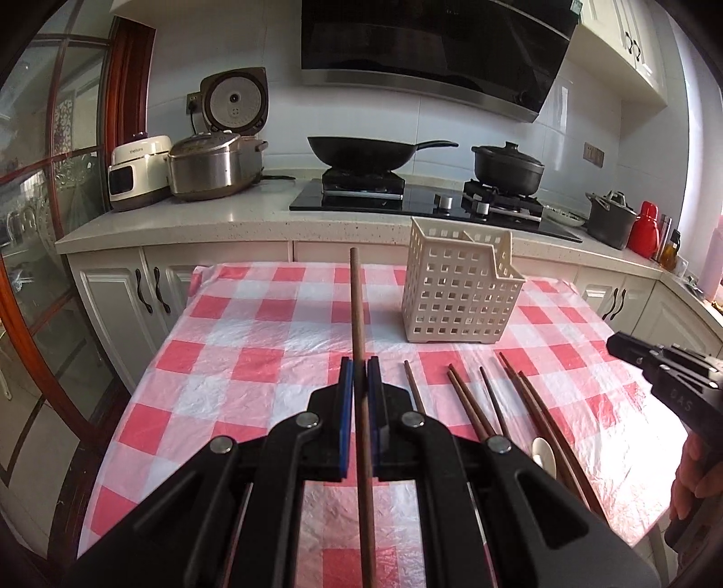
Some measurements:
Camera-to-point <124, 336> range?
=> 63.7 centimeters
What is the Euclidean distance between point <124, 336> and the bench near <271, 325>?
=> 67.6 centimeters
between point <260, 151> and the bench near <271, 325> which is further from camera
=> Point <260, 151>
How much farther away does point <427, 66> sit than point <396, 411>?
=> 58.8 centimeters
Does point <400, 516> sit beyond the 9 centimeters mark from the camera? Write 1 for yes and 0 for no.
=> 1
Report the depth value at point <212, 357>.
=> 31.0 centimeters
